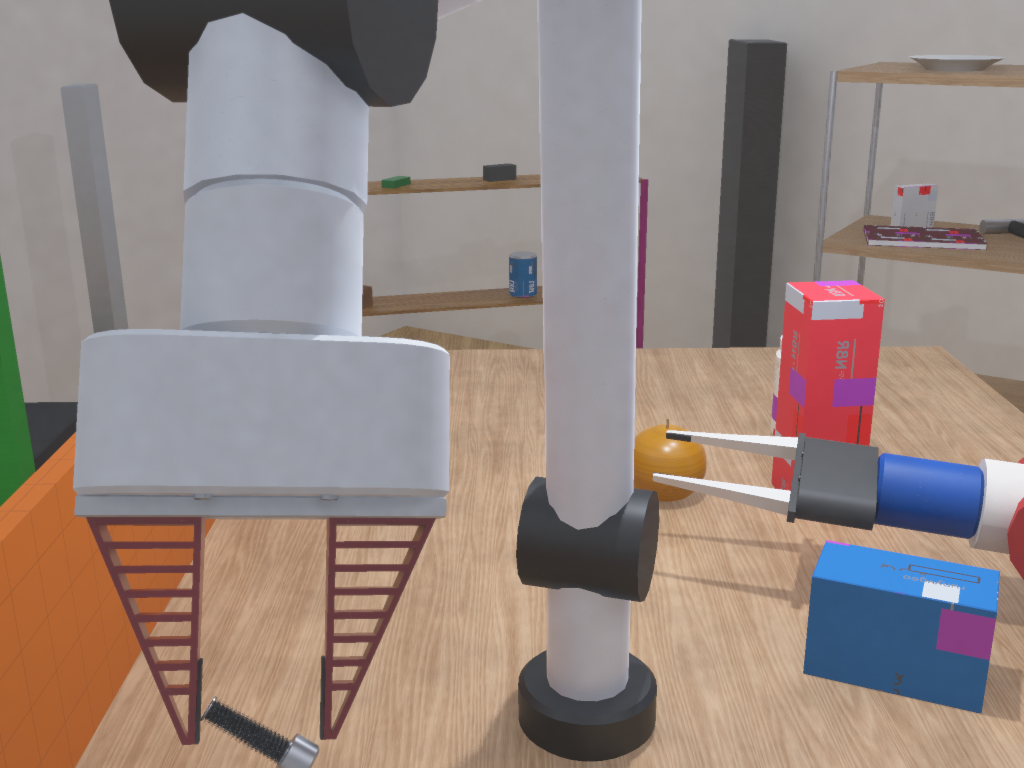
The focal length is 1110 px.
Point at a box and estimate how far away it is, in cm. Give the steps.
Position in the image: (902, 624)
Edge pixels: (888, 692), (912, 555)
Span in pixels = √((912 - 888)² + (692 - 555)²) = 139 px
Physical span ≈ 9.9 cm
Depth = focal length · physical span / span in pixels = 1110 · 9.9 / 139 = 79.1 cm
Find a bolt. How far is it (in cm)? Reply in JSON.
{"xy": [262, 737], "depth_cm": 31.1}
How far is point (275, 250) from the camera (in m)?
0.308
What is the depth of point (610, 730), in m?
0.709
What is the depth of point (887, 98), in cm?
352.7
